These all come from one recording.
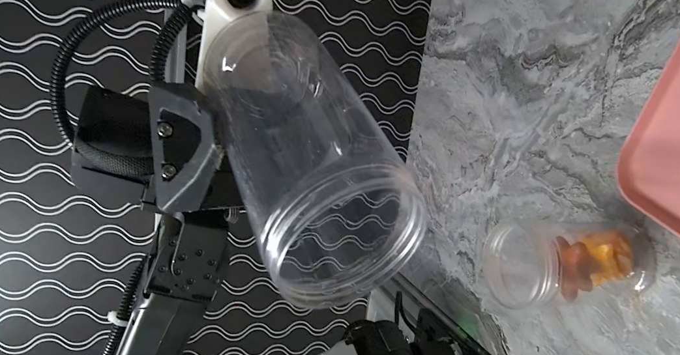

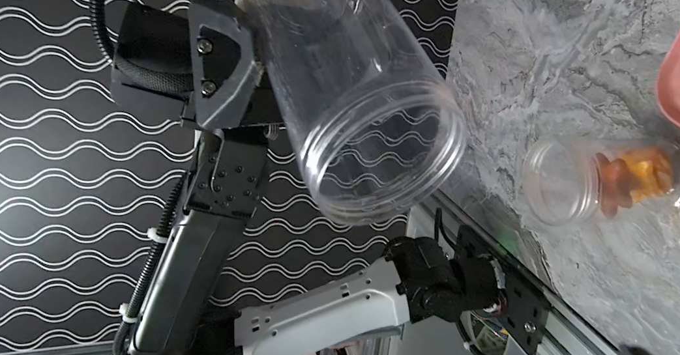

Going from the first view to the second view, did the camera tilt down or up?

down

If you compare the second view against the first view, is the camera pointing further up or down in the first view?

up

